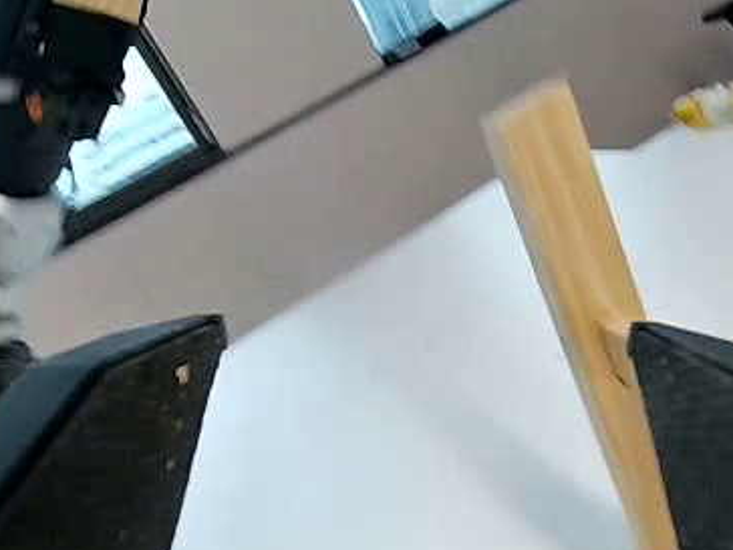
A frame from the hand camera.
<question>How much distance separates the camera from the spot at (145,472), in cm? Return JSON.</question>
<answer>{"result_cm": 8.0}</answer>
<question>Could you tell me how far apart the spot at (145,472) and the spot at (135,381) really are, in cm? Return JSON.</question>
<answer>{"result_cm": 1.2}</answer>
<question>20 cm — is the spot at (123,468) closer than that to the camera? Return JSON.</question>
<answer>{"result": true}</answer>
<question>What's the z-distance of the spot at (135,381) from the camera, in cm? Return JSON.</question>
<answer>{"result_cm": 7.8}</answer>
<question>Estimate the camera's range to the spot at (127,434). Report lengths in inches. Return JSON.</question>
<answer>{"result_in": 3.0}</answer>
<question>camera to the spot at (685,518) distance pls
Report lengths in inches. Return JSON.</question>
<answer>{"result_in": 3.1}</answer>
